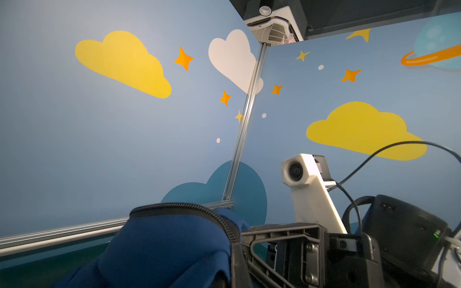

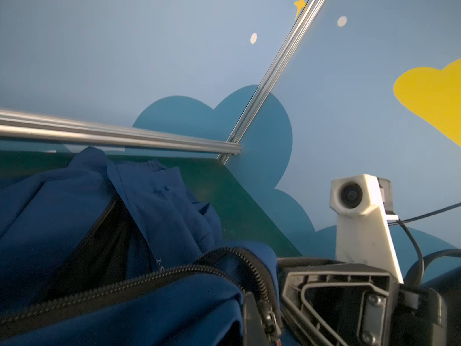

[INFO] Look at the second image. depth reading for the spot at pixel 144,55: 15.9 inches
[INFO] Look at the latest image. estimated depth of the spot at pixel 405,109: 19.0 inches
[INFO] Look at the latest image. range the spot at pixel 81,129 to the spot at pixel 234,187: 17.6 inches
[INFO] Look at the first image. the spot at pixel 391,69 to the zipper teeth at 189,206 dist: 29.9 inches
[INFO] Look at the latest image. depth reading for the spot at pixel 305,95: 24.0 inches
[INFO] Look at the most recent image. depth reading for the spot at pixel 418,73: 18.4 inches
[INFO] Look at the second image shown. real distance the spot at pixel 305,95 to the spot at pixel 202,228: 19.4 inches
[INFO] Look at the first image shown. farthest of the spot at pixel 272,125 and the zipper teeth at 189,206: the spot at pixel 272,125
